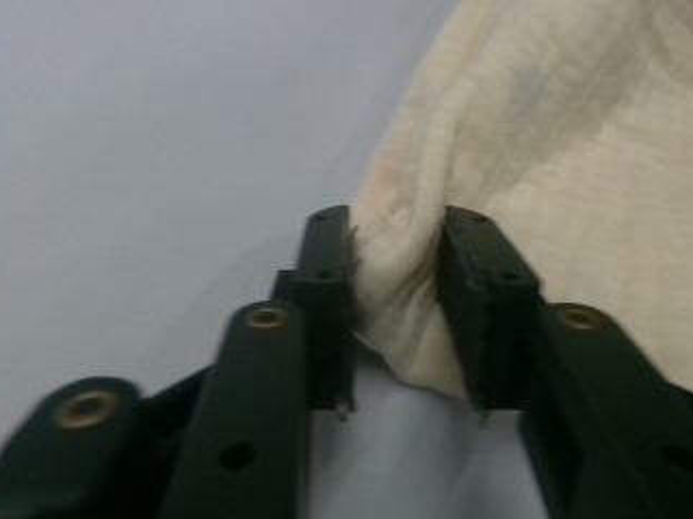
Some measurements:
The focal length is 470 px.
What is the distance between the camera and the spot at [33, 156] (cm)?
13.2
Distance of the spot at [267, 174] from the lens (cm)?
14.1
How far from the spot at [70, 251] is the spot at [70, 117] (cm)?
4.5
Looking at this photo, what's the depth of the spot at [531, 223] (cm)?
14.9
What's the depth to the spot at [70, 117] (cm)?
13.9
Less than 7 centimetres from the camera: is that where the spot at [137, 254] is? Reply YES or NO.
NO
